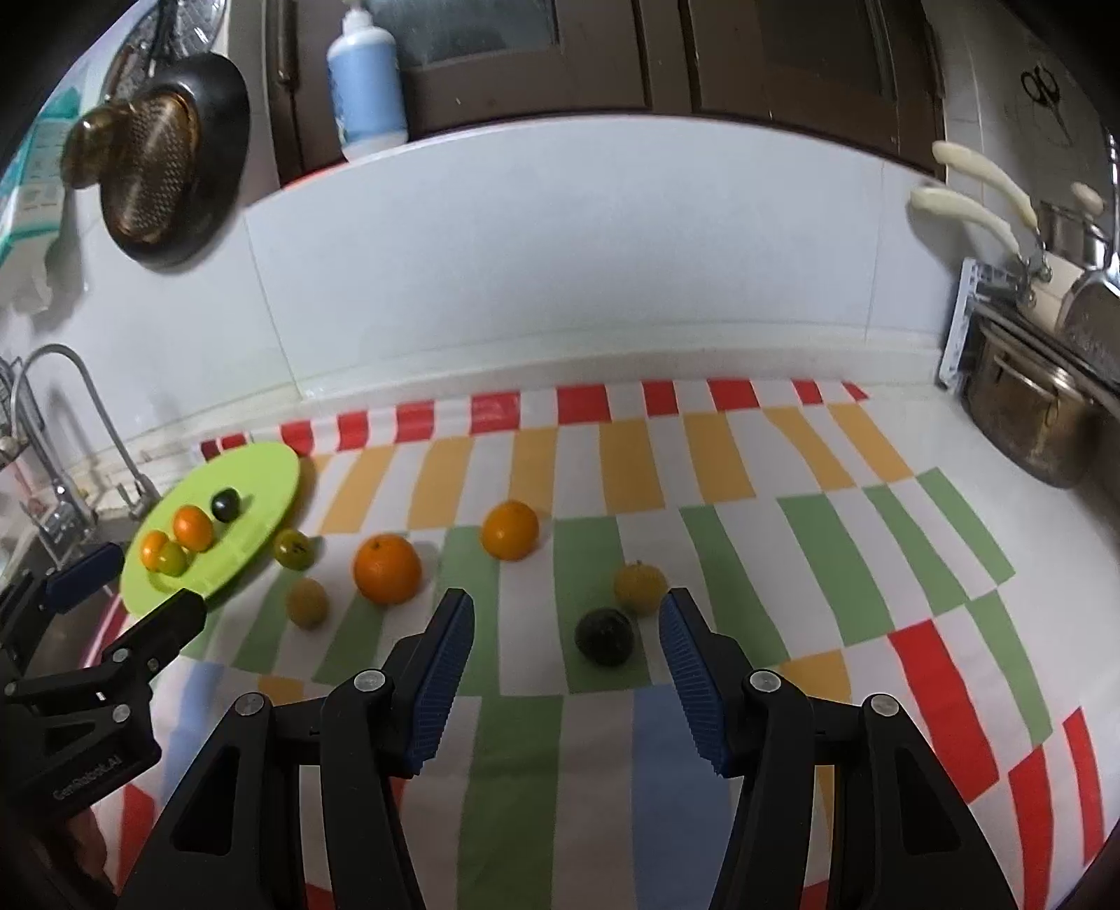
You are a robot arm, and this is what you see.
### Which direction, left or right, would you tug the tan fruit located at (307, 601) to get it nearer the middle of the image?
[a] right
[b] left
a

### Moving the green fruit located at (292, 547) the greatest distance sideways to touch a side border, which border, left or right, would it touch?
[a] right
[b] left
a

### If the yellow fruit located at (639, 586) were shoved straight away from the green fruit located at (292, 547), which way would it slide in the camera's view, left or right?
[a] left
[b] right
b

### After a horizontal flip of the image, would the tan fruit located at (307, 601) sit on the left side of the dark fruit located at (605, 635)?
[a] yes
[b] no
b

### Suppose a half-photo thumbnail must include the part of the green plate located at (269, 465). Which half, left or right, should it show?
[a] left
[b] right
a

